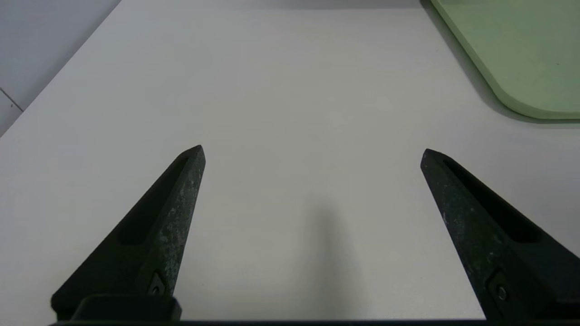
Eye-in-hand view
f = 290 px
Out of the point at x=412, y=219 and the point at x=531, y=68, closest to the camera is the point at x=412, y=219.
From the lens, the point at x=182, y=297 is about 16.0cm away.
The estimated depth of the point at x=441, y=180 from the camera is 10.8cm.
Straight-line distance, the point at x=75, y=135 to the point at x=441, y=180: 27.1cm.
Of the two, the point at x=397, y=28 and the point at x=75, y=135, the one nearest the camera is the point at x=75, y=135.
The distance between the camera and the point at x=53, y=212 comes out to 19.5cm.
